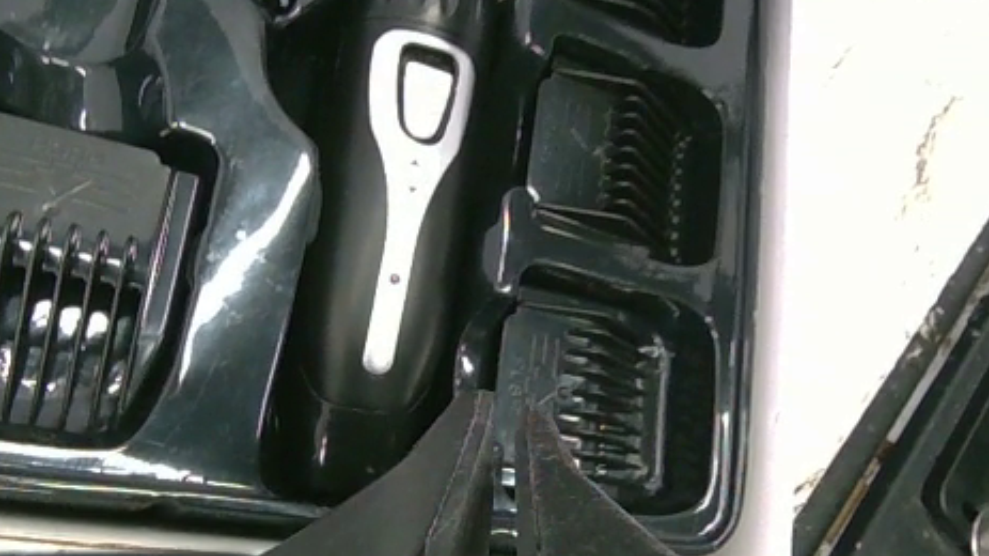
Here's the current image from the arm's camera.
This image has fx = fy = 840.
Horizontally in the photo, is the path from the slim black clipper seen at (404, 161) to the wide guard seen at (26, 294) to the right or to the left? left
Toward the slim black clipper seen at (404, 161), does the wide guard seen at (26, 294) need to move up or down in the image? up
